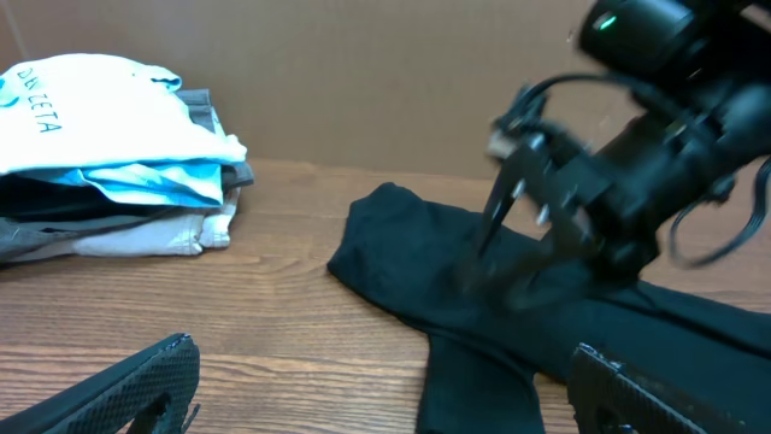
<question>Find the offset of the cloth at pixel (98,116) from the fingertip point, expressed in the gripper frame. Roughly is fine.</question>
<answer>0.25 meters left; 0.00 meters up; 0.26 meters forward</answer>
<question>The black garment at pixel (692,339) is on the left or the right of the end effector?</question>
<answer>right</answer>
<question>In the direction the gripper is pointing, how far off is the black garment at pixel (692,339)? Roughly is fine.</question>
<answer>about 0.20 meters</answer>
